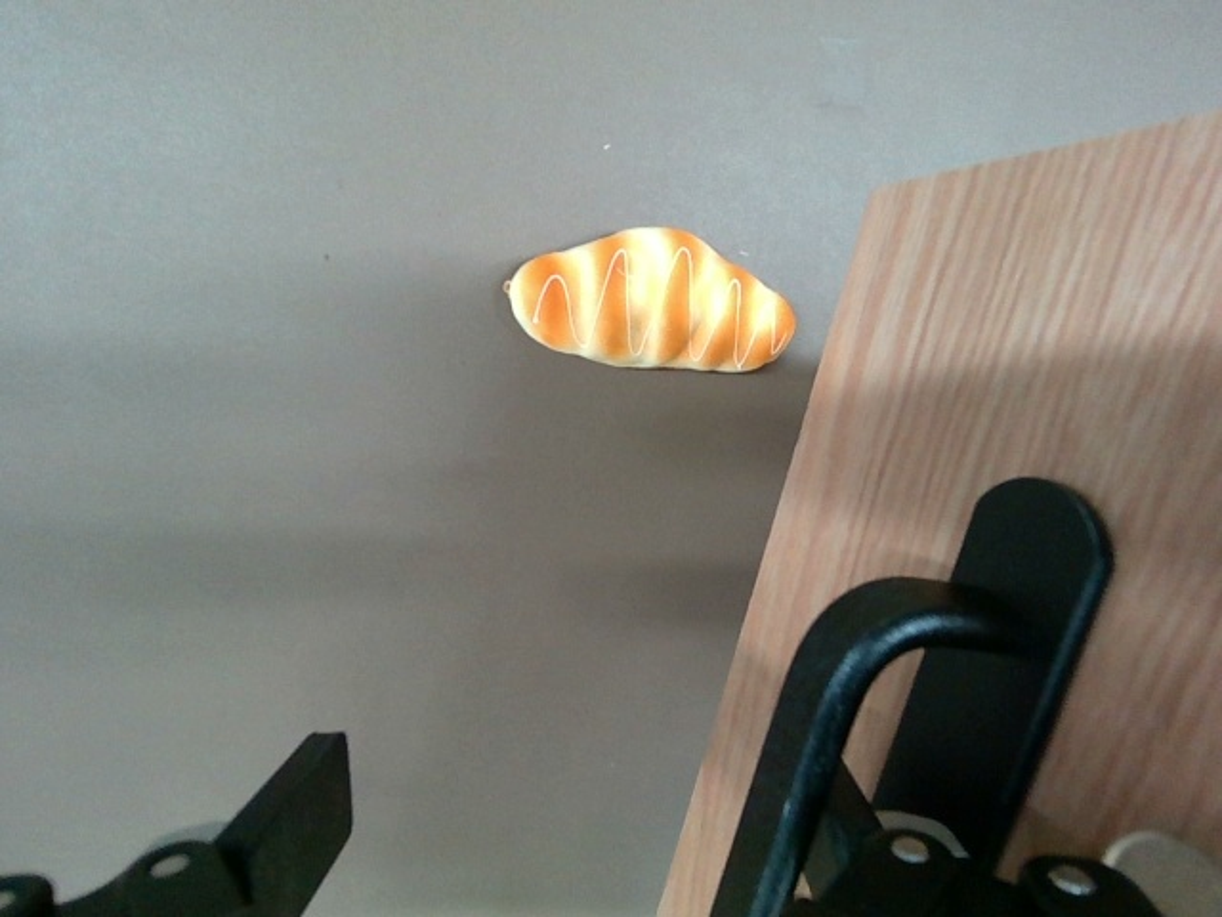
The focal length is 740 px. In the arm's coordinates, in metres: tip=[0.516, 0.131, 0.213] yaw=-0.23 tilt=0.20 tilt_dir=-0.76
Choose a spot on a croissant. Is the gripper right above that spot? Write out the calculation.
Croissant: at (655, 302)
Spot straight below the gripper: (513, 464)
Gap right in the picture ~ 0.063 m
Gap up in the picture ~ 0.077 m
Picture right, in the arm's axes = (cos(yaw), sin(yaw)) = (cos(-0.23), sin(-0.23)) = (0.974, -0.228)
Picture up, in the arm's axes = (-sin(yaw), cos(yaw)) = (0.228, 0.974)
Move = gap right * picture right + gap up * picture up = 0.063 * (0.974, -0.228) + 0.077 * (0.228, 0.974) = (0.079, 0.061) m
Goal = tip + move = (0.516, 0.131) + (0.079, 0.061) = (0.595, 0.192) m
Distance to move = sqrt(0.079**2 + 0.061**2) = 0.100 m
Lined up (within 0.02 m)? 0.100 >= 0.02, so no
